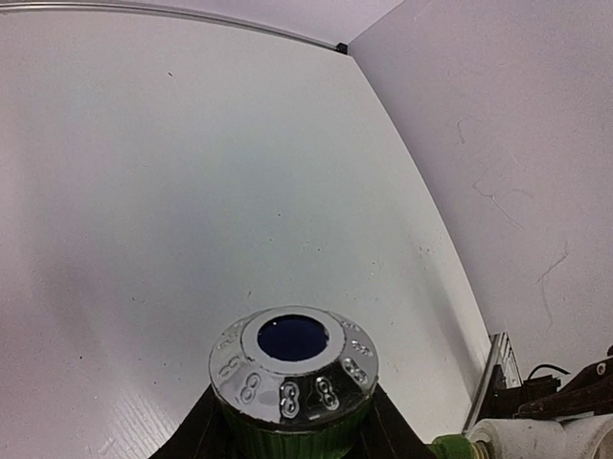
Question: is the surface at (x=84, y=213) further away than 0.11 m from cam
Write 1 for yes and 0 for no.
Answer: 1

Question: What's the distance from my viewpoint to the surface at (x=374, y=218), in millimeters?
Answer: 438 mm

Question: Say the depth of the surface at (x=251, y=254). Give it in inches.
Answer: 10.9 in

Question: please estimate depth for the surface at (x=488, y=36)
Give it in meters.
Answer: 0.488 m

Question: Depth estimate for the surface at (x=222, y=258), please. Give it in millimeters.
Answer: 257 mm

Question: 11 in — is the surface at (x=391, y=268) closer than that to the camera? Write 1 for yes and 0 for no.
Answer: 0

